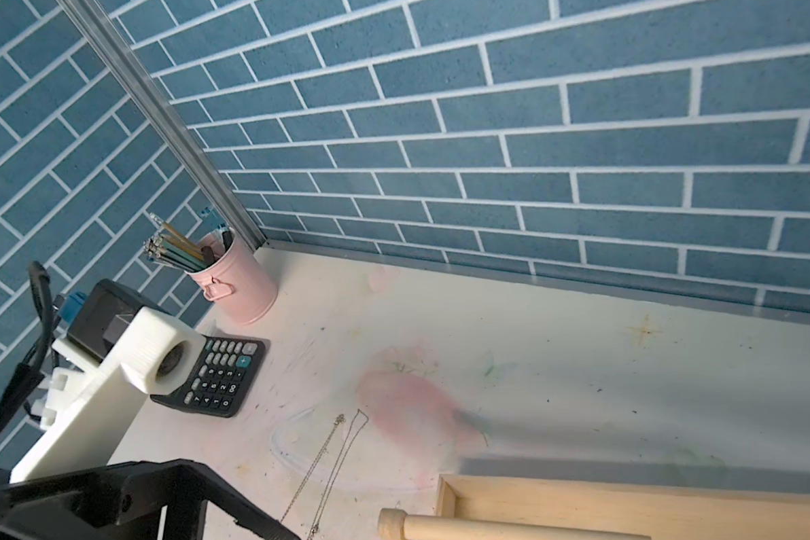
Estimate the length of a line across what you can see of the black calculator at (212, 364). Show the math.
Real span ≈ 11.3 cm
Edge pixels: (191, 412), (224, 338)
Apparent span = √((224 − 191)² + (412 − 338)²) = 81 px
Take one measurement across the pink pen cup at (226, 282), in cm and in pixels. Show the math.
Real span ≈ 9.3 cm
Edge pixels: (206, 297), (256, 260)
Apparent span = √((256 − 206)² + (297 − 260)²) = 62 px
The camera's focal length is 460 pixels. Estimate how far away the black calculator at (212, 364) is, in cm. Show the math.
Depth = focal length × real span ÷ apparent span = 460 × 11.3 ÷ 81 = 64.2 cm
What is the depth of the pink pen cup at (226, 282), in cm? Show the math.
Depth = focal length × real span ÷ apparent span = 460 × 9.3 ÷ 62 = 69.0 cm
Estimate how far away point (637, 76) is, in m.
0.346
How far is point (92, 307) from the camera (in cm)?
19.9
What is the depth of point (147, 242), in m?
0.618
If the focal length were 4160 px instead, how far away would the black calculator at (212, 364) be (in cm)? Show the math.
Depth = focal length × real span ÷ apparent span = 4160 × 11.3 ÷ 81 = 580.3 cm
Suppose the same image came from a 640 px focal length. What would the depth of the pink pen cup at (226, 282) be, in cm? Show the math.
Depth = focal length × real span ÷ apparent span = 640 × 9.3 ÷ 62 = 96.0 cm
